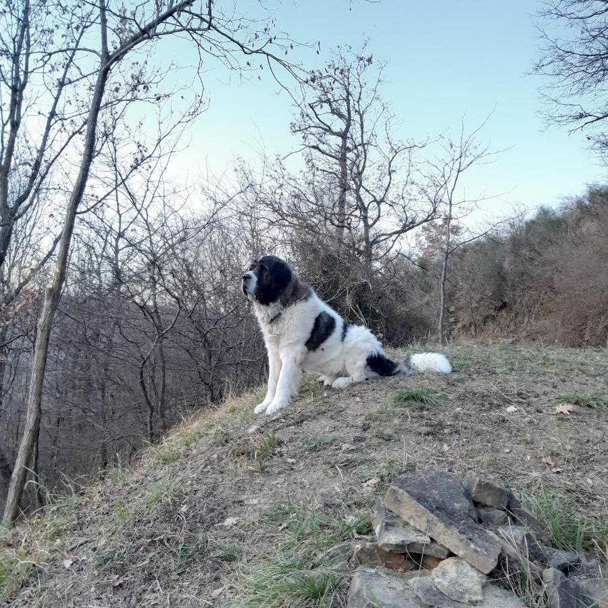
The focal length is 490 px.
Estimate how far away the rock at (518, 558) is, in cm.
235.4
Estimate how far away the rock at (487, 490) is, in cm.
283.0
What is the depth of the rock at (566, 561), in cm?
244.9
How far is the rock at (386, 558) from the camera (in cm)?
259.0
